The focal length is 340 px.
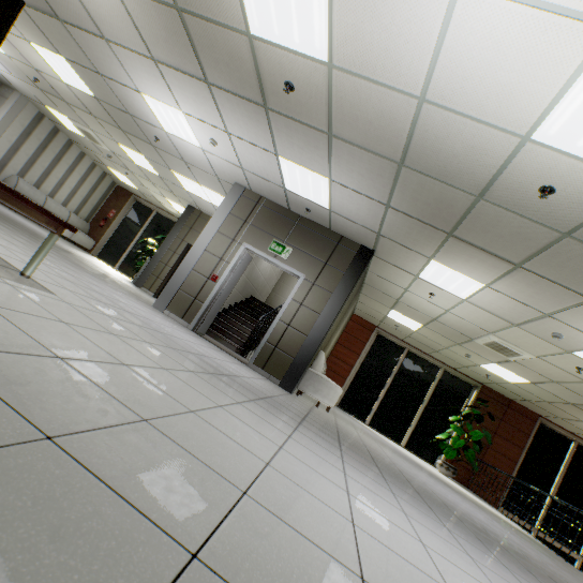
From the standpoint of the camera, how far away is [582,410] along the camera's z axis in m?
8.74

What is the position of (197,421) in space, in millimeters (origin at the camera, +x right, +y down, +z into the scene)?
(-489, 681, 1749)

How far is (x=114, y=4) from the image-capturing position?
4646 mm

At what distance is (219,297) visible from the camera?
24.4 ft

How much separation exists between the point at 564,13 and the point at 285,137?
3461 millimetres

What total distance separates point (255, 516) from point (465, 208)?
4.39 meters

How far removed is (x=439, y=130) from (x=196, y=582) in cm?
404

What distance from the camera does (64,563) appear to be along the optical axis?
1.92 ft

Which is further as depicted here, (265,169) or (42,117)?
(42,117)

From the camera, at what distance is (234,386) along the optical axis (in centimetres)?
349

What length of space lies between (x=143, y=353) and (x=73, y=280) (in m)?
2.26

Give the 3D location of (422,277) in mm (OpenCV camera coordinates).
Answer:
(2600, -272, 6864)

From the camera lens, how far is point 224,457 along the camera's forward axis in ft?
4.91

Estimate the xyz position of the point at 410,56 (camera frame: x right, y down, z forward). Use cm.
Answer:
(103, -203, 308)

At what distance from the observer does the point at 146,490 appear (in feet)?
3.05

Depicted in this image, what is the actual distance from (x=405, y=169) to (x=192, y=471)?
424 cm

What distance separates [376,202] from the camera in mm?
5387

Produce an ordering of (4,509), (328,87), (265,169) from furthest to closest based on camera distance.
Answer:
(265,169) → (328,87) → (4,509)

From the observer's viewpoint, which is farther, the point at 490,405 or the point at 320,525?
the point at 490,405

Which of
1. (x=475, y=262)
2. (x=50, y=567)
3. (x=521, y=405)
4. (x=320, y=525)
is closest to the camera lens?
(x=50, y=567)

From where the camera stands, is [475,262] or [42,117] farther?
[42,117]

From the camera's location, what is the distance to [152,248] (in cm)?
1359

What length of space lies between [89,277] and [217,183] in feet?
13.5
